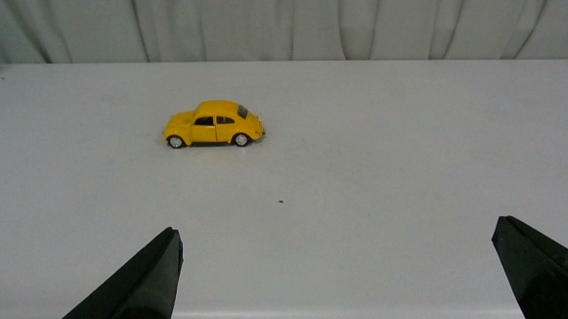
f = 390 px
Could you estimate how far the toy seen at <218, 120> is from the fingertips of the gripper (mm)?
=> 374 millimeters
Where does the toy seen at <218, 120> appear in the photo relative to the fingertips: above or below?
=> above
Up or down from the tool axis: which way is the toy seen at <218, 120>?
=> down
